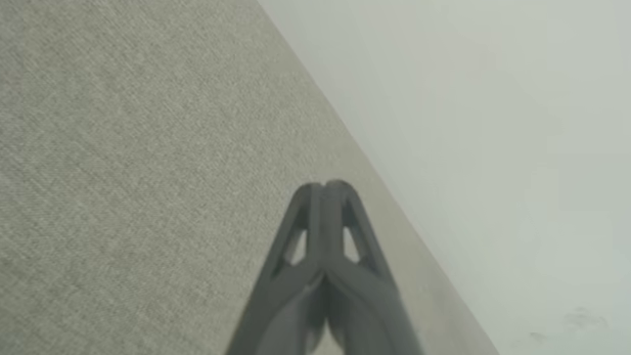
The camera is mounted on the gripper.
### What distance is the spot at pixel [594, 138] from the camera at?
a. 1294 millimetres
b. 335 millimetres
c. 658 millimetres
c

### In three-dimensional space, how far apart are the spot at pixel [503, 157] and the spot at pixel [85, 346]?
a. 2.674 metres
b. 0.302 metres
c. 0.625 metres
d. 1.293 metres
c

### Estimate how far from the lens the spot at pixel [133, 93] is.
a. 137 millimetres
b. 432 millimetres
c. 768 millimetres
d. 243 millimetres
d

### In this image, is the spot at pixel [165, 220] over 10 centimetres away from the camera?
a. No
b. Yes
b

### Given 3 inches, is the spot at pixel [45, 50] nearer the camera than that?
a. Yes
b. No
b

